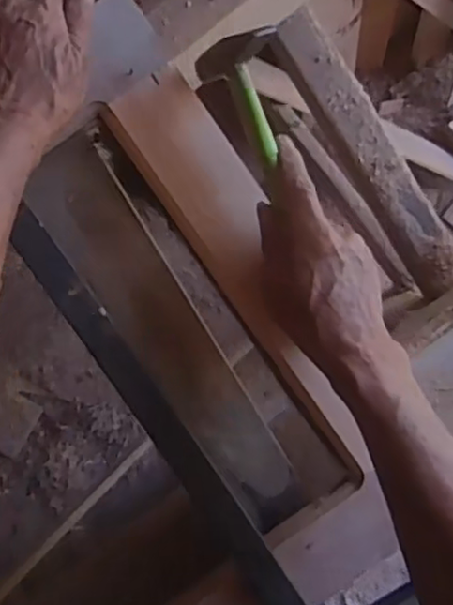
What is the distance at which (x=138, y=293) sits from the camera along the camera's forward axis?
21.35 inches

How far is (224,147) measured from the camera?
505 millimetres

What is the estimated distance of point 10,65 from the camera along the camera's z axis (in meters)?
0.44

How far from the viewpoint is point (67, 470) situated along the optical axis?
1.24 m

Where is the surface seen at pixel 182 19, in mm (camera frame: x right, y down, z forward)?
(-37, -239, 544)

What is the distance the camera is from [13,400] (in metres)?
1.20

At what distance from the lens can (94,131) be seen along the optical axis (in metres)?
0.51

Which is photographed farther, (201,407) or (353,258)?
(201,407)

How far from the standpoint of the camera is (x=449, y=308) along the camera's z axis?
599mm

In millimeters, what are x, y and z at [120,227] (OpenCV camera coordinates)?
(-87, -62, 533)

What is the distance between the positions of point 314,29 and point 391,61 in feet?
1.98

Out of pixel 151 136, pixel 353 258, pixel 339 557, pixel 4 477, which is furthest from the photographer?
pixel 4 477

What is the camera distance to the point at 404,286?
798 mm

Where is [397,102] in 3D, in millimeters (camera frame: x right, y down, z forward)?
(317, -373, 1238)

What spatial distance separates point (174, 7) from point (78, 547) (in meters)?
0.49

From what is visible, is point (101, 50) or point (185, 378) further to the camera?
point (185, 378)

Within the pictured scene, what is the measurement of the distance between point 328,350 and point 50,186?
9.90 inches

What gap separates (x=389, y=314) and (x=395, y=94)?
2.154 feet

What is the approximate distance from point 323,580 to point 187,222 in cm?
30.7

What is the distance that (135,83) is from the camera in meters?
0.50

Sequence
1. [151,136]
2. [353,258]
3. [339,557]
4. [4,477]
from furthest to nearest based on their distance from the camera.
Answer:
[4,477]
[339,557]
[151,136]
[353,258]

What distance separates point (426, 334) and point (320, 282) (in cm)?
19.3

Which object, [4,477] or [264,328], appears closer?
[264,328]
